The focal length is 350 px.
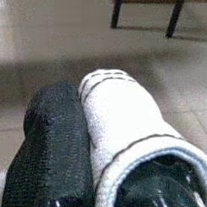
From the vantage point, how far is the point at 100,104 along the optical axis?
0.267ft

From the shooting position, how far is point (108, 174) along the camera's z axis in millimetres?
61

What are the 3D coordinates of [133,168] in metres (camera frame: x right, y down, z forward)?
(0.005, 0.011, 0.062)

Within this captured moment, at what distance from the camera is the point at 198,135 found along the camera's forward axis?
1.172 metres

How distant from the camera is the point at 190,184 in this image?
65mm

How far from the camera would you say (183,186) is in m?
0.062

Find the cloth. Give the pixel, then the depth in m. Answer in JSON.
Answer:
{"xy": [127, 117], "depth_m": 0.073}

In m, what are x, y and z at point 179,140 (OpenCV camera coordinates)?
(0.013, 0.007, 0.067)

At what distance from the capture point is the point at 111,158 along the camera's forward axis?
0.063 meters

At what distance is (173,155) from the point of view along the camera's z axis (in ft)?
0.218

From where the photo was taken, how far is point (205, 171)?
7.0 centimetres
